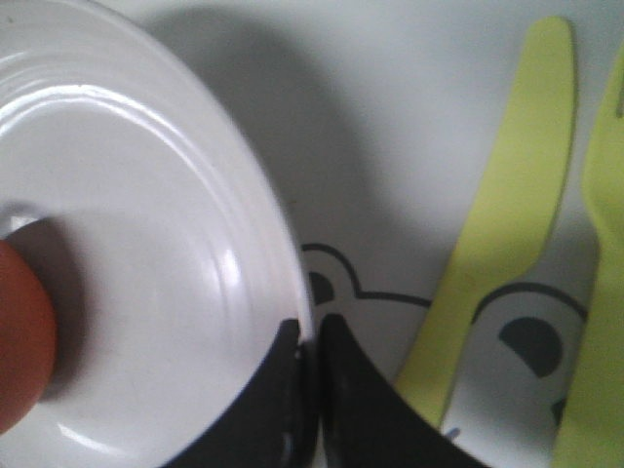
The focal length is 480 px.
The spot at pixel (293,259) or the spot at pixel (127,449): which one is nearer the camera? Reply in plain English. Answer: Between the spot at pixel (293,259) and the spot at pixel (127,449), the lens is nearest to the spot at pixel (293,259).
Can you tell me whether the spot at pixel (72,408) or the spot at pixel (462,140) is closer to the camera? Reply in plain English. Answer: For the spot at pixel (72,408) versus the spot at pixel (462,140), closer to the camera is the spot at pixel (462,140).
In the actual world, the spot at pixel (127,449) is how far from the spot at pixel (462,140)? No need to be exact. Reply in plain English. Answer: The Euclidean distance from the spot at pixel (127,449) to the spot at pixel (462,140) measures 0.15 m.
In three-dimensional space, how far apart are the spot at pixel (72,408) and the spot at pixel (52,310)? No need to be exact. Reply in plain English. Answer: The actual distance between the spot at pixel (72,408) and the spot at pixel (52,310) is close to 0.04 m.
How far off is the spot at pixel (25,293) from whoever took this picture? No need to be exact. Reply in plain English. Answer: The depth at the spot at pixel (25,293) is 0.16 m.
